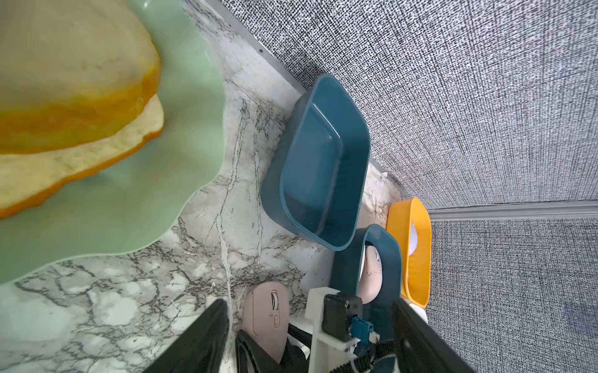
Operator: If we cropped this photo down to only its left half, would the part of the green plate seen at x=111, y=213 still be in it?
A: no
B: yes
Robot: B
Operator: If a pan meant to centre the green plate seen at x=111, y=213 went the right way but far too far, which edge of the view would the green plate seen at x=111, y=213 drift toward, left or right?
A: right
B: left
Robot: A
